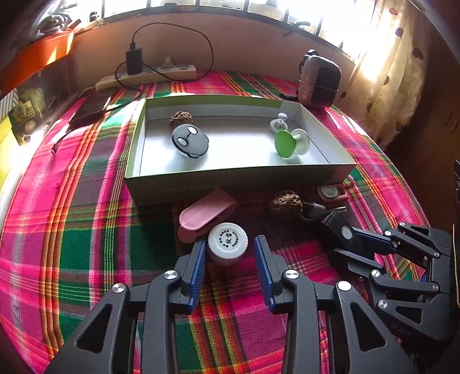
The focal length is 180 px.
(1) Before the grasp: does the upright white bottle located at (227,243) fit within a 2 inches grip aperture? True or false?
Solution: true
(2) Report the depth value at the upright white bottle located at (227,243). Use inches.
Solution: About 4.3 inches.
